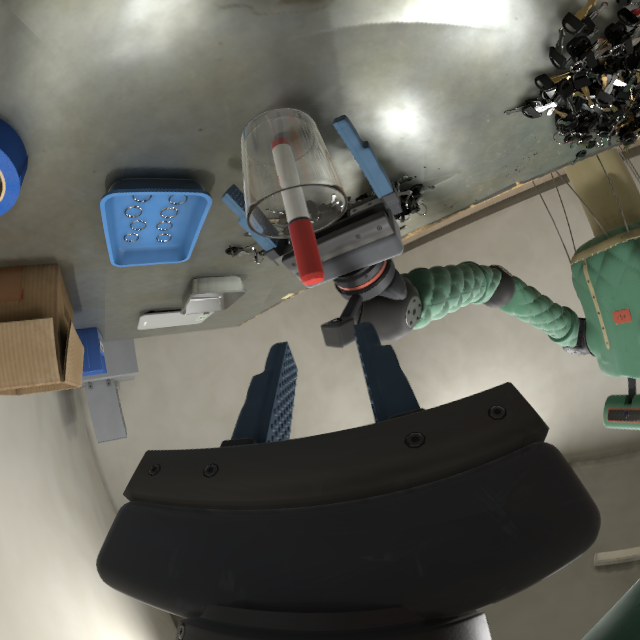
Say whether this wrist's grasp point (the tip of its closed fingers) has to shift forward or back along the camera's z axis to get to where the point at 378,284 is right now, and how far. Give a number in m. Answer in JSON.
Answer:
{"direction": "forward", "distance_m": 0.116}

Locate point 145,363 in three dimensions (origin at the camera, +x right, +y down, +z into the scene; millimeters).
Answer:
(-1327, 331, 1776)

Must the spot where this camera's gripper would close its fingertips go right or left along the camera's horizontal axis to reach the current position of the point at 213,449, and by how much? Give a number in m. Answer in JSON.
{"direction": "left", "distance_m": 0.032}

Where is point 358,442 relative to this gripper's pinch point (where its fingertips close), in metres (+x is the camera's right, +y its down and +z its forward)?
(0.006, 0.012, -0.094)

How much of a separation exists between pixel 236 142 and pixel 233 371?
2.239 meters

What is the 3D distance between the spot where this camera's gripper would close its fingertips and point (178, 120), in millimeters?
209

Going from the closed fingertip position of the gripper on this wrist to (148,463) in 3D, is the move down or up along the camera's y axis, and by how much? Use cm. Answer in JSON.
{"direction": "down", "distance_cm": 2.8}

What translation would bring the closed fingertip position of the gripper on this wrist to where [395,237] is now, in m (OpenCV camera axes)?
(0.064, -0.089, 0.077)

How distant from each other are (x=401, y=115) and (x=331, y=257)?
162 mm

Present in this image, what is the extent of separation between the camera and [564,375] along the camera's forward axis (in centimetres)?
180.6

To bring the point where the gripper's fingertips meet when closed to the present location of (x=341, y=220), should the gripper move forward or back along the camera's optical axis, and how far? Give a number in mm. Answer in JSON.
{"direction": "forward", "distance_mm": 94}

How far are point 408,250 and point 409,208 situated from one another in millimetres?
2857

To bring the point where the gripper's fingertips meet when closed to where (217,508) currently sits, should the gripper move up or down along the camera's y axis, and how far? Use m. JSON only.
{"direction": "down", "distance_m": 0.028}

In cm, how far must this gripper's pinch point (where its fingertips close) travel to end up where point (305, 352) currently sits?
268.8

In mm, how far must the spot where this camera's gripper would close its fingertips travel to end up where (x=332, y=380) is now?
2887

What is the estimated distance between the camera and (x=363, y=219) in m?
0.225

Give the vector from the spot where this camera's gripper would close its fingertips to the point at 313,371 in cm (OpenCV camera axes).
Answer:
(-7.0, 52.1, 267.0)

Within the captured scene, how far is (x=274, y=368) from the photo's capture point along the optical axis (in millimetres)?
125

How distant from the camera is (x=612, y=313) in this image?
479 mm

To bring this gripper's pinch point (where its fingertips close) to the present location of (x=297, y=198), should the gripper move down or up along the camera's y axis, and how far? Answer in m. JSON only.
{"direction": "up", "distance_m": 0.109}
